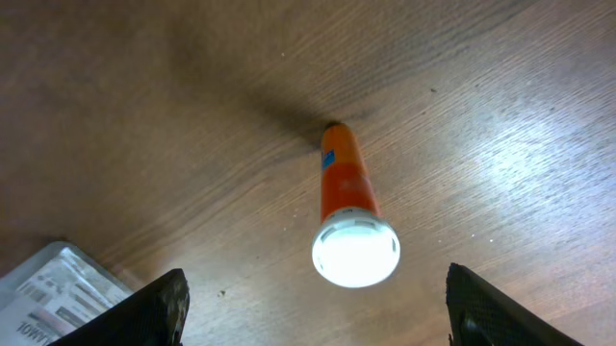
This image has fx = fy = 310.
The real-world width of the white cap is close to 3.4 cm.
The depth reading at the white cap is 11.9 cm.
